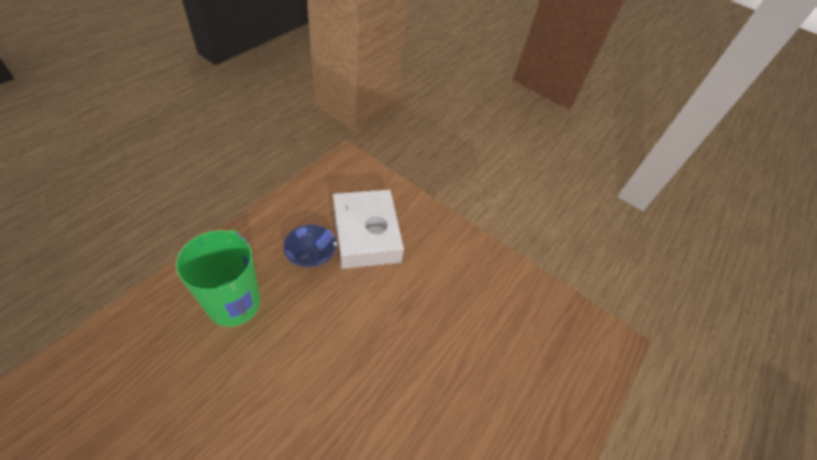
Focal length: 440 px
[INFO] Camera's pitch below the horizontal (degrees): 53
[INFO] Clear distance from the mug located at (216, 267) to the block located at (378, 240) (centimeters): 14
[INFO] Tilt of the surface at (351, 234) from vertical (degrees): 90
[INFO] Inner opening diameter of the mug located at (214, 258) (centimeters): 9
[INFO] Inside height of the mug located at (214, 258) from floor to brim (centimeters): 12
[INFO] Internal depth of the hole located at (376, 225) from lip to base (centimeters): 3
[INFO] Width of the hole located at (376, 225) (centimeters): 4
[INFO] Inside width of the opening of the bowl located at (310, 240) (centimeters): 8
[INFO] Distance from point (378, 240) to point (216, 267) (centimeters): 26
